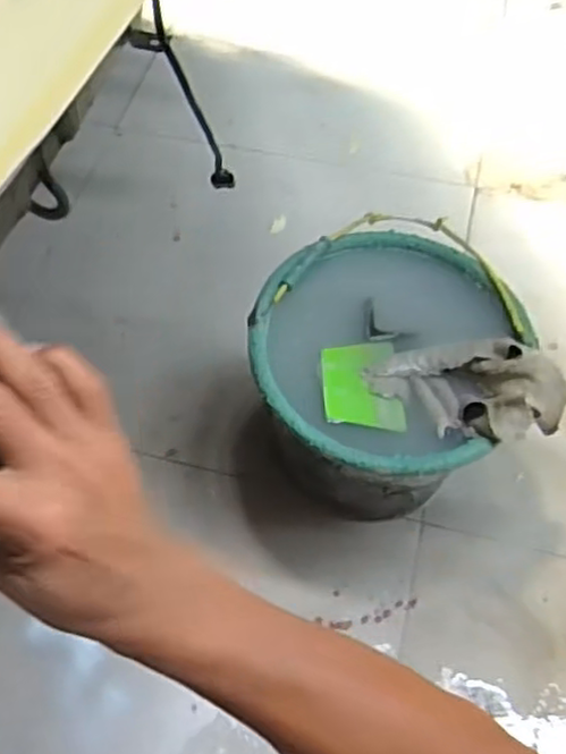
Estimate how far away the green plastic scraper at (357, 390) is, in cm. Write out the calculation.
Opposite edges: (367, 342), (367, 429)
True span ≈ 8.7 cm
Span in pixels = 429 - 342 = 87 px
Focal length ≈ 780 px
Depth = focal length × true span / span in pixels = 780 × 8.7 / 87 = 78.0 cm
